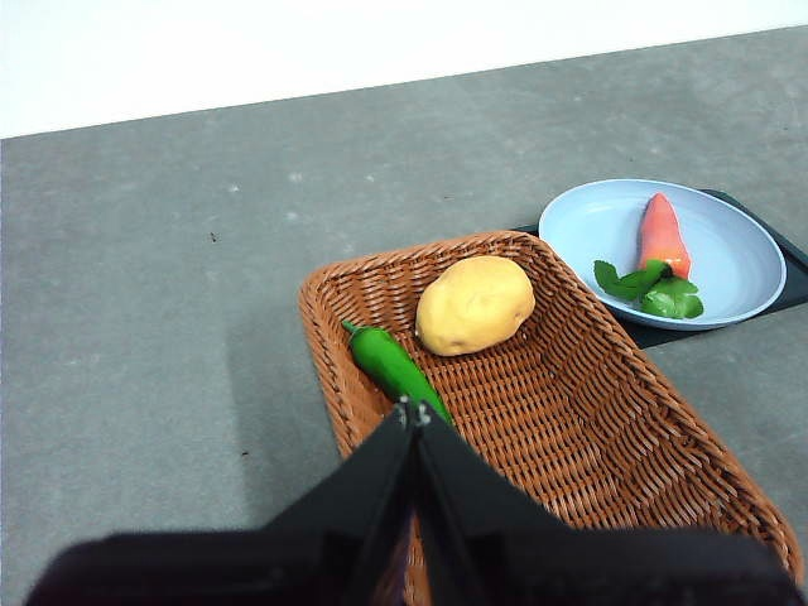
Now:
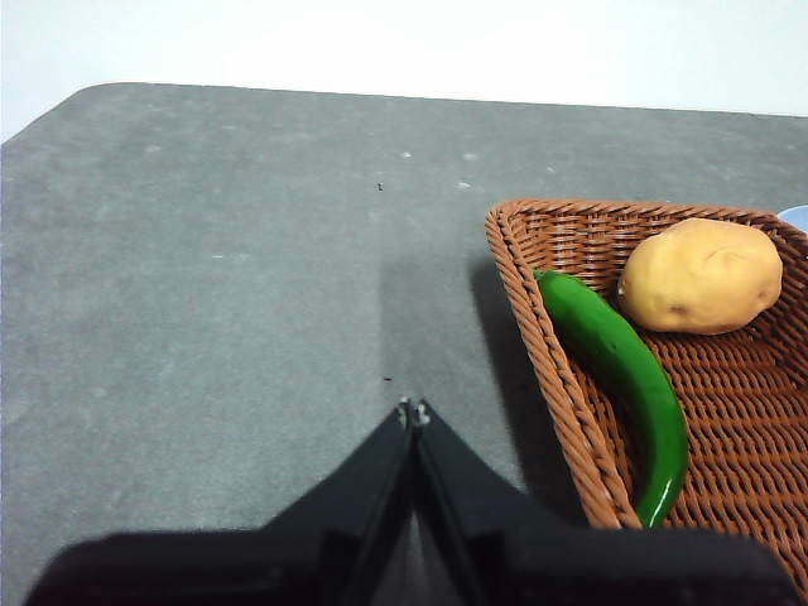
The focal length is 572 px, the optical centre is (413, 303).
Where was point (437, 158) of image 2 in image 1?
[264, 186]
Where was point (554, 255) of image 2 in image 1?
[367, 304]
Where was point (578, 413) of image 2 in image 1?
hidden
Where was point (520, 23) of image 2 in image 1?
[318, 19]
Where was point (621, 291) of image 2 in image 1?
[417, 332]
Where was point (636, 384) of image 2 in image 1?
hidden
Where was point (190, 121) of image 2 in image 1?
[7, 194]
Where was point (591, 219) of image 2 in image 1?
[388, 269]
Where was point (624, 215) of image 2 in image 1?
[414, 260]
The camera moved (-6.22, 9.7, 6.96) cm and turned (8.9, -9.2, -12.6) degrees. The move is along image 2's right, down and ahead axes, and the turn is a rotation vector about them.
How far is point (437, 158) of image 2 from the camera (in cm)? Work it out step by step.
Match in image 1: (264, 186)
Lens distortion: small
With the camera's turn undone = (264, 186) rotated by (-8.9, 9.2, 12.6) degrees = (379, 259)
Parallax in y = 259 − 158 = 101 px
Pixels from centre = 259 − 303 = -44 px
Depth = (focal length × move down − pixels from centre × move ahead) ÷ parallax = (572 × 9.7 − (-44) × 6.96) ÷ 101 = (5548.4 − (-306.24)) ÷ 101 = 5854.64 ÷ 101 = 58.0 cm
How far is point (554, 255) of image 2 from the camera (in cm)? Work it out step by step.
Match in image 1: (367, 304)
Lens distortion: small
With the camera's turn undone = (367, 304) rotated by (-8.9, 9.2, 12.6) degrees = (450, 393)
Parallax in y = 393 − 255 = 138 px
Pixels from centre = 393 − 303 = 90 px
Depth = (focal length × move down − pixels from centre × move ahead) ÷ parallax = (572 × 9.7 − 90 × 6.96) ÷ 138 = (5548.4 − 626.4) ÷ 138 = 4922 ÷ 138 = 35.7 cm
